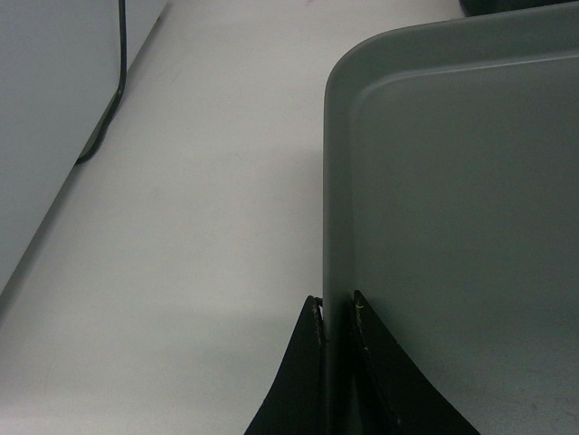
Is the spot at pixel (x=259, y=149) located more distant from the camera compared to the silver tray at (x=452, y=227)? Yes
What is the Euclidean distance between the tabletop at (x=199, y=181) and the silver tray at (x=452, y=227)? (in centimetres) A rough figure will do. 17 centimetres
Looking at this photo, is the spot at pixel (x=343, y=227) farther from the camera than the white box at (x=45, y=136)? No
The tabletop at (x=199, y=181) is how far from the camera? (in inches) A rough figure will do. 10 inches
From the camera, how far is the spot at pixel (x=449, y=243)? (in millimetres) 112 millimetres
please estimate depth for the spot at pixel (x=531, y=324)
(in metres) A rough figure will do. 0.10 metres
